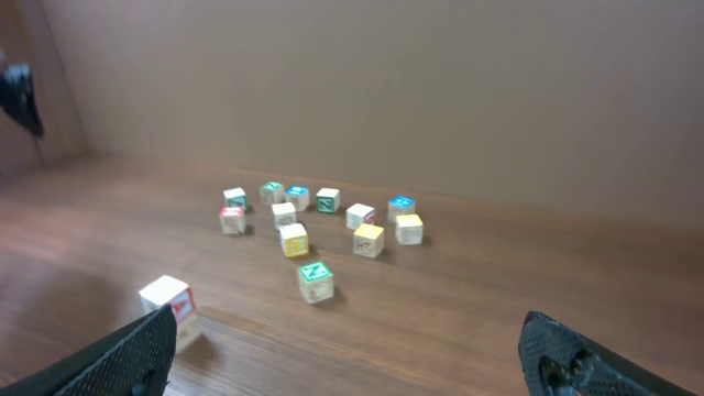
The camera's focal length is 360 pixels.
1. Hey, how wide's the pale cube at (367, 245)?
3.8 cm
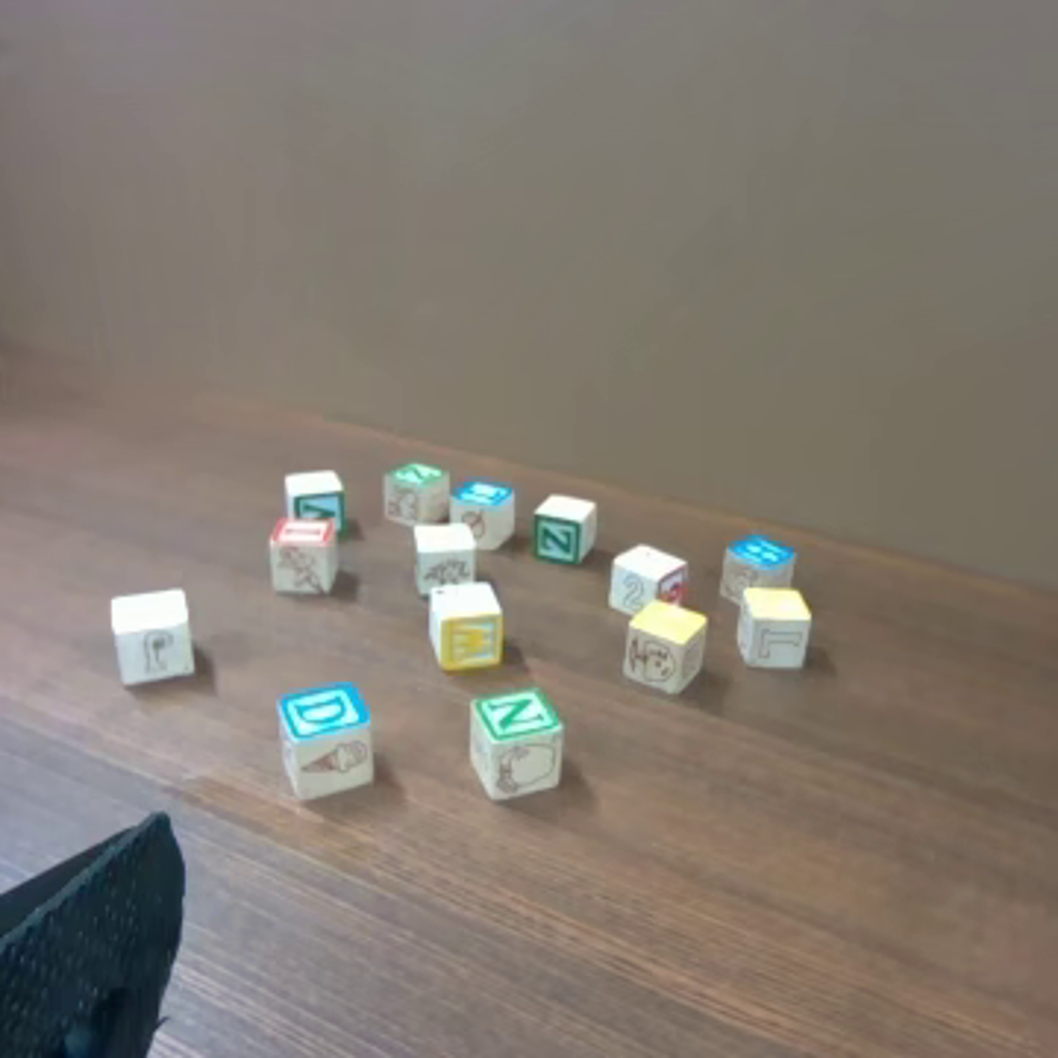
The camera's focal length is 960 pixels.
2. Hey, how wide's the aeroplane cube at (668, 630)?
3.8 cm
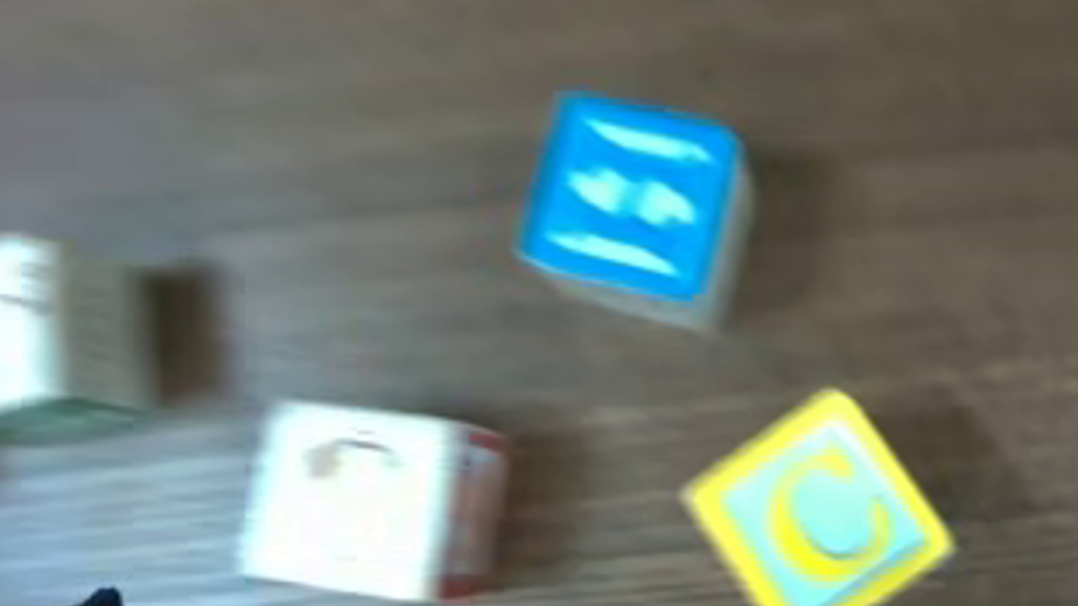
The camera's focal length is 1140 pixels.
3. Hey, how wide's the wooden cube at (379, 492)?
2.9 cm
